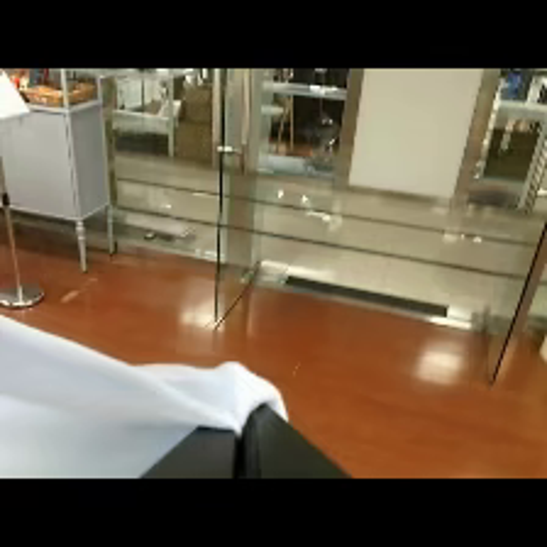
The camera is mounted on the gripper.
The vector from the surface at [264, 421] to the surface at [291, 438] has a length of 18 mm.
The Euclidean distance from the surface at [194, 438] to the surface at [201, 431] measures 5 mm.
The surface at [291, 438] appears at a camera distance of 154 mm.
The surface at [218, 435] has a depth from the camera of 159 mm.
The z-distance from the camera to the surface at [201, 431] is 161 mm.
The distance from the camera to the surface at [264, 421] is 171 mm.
